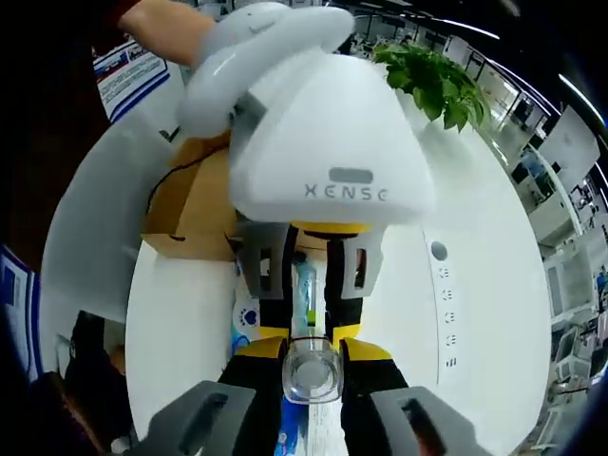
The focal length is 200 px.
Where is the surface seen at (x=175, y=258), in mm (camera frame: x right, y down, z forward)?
(-244, 23, 295)

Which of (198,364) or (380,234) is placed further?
(198,364)

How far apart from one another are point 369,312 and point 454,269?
0.668 feet

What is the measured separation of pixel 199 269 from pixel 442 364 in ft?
1.45

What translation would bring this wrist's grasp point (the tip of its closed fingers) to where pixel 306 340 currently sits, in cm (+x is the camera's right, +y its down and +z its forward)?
(-1.5, 0.1, -1.7)

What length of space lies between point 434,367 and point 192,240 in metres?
0.42

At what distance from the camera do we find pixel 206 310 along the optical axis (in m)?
0.27

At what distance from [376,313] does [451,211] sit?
30.6cm

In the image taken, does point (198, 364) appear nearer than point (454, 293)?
Yes

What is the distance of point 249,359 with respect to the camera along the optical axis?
3.00 inches

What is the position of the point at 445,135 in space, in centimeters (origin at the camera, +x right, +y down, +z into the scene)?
(49.1, -41.1, 54.1)

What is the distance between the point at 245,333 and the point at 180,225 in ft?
0.84

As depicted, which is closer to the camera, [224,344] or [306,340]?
[306,340]

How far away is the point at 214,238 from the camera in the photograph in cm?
22.9

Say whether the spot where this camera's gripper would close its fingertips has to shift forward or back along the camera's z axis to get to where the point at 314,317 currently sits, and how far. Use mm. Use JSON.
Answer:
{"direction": "forward", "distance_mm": 147}

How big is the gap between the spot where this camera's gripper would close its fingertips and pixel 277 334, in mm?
37

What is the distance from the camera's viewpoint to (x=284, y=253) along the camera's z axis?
0.12 m

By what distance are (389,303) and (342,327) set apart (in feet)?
0.62

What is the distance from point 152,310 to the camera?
0.25 metres

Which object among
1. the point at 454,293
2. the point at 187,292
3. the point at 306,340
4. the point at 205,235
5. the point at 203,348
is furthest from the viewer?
the point at 454,293

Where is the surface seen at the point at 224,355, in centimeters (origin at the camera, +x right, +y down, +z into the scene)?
(-12.8, 16.0, 24.1)

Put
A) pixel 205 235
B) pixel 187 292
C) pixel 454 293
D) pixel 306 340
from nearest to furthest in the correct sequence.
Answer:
pixel 306 340, pixel 205 235, pixel 187 292, pixel 454 293

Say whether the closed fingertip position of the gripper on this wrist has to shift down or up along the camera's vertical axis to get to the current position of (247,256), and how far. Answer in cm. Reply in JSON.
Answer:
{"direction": "up", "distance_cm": 4.9}

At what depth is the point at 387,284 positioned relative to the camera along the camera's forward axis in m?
0.30

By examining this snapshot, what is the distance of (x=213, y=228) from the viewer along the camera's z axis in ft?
1.05

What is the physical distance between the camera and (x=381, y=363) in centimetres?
7.5

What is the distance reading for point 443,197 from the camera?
1.301 ft
